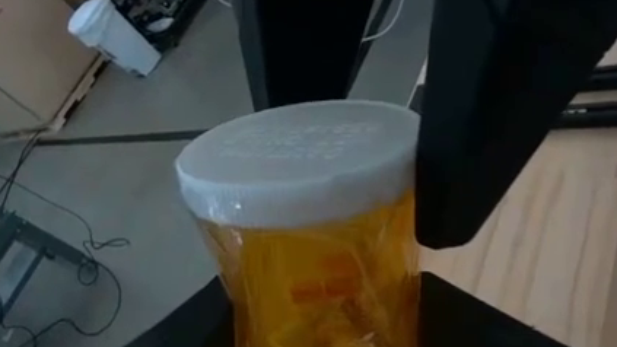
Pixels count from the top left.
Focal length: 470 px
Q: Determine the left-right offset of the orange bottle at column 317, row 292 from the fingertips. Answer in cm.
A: Left by 0.6 cm.
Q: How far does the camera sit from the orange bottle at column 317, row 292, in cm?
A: 7.6 cm.
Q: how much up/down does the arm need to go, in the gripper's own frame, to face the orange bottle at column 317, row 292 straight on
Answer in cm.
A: Up by 1.8 cm.
